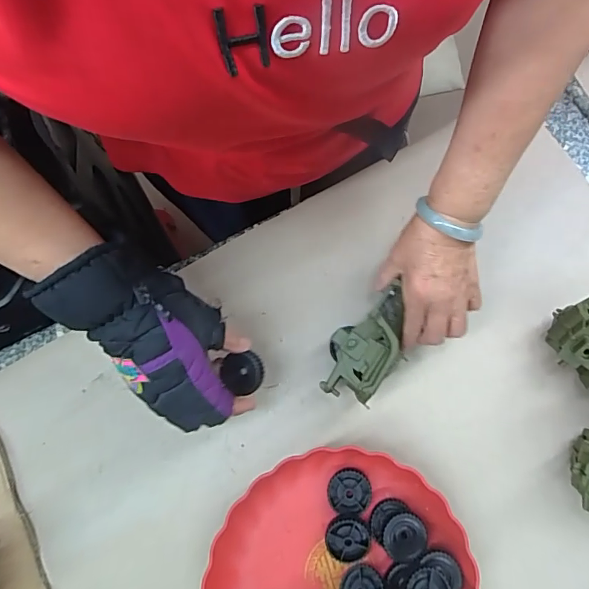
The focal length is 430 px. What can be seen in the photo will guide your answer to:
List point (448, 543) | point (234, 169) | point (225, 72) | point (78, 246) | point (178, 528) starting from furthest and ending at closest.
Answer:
point (178, 528) > point (448, 543) > point (234, 169) > point (78, 246) > point (225, 72)

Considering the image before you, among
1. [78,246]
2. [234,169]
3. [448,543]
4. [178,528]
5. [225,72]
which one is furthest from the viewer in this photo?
[178,528]

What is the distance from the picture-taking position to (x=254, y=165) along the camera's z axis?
390mm

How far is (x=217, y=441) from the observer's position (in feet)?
1.64

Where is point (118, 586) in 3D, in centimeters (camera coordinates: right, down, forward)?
(-17.0, 28.2, 48.0)

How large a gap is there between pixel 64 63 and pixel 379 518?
0.47 meters

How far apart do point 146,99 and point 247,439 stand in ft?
1.28

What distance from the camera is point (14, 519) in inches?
19.67

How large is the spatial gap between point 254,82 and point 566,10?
0.739 ft

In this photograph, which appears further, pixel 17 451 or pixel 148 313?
pixel 17 451

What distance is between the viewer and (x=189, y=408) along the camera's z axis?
39.2 centimetres

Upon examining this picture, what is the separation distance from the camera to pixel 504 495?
0.47m

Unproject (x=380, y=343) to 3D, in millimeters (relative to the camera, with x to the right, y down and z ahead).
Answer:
(88, 47, 436)

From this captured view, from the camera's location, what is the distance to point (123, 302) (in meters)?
0.35

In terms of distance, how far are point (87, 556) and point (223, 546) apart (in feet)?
0.45

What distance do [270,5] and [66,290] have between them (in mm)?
258

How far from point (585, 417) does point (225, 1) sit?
52.4cm

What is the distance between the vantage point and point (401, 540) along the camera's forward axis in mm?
447

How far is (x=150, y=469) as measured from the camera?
504 millimetres

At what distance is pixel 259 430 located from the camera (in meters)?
0.49

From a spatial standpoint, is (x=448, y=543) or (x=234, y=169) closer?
(x=234, y=169)

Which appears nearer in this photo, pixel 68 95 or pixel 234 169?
pixel 68 95

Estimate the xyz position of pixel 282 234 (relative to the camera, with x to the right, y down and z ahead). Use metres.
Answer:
(-0.013, -0.075, 0.532)
